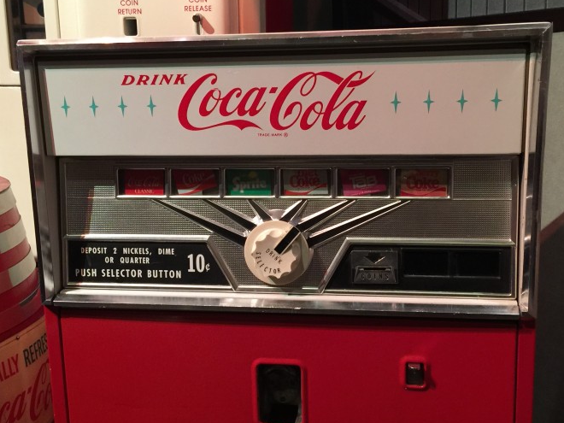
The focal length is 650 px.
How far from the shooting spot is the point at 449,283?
0.81 m

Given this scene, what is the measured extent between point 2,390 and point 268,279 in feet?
1.50

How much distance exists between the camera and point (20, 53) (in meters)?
0.83

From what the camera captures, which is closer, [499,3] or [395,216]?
[395,216]

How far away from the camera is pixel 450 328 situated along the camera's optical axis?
0.80 meters

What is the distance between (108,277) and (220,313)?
164 mm

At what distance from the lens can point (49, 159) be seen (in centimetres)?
86

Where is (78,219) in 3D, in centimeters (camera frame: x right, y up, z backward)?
(-27, -1, -88)

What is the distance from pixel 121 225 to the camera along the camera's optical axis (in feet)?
2.84

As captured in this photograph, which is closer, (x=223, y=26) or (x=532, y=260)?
(x=532, y=260)

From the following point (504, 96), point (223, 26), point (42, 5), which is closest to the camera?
point (504, 96)

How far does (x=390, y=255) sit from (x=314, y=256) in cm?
10

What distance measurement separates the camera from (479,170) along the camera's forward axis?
796 millimetres

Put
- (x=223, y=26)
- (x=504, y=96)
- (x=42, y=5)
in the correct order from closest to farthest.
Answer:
(x=504, y=96) < (x=223, y=26) < (x=42, y=5)

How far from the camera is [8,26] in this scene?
1.21m

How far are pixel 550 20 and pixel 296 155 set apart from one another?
0.72m

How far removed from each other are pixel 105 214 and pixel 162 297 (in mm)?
135

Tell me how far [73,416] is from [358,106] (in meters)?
0.57

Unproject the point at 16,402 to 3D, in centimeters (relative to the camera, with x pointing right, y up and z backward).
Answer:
(-40, -29, -98)

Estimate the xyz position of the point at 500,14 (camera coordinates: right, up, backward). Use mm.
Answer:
(424, 381, -1274)

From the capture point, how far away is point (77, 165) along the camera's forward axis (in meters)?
0.87

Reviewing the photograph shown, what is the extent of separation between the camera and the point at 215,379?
33.8 inches
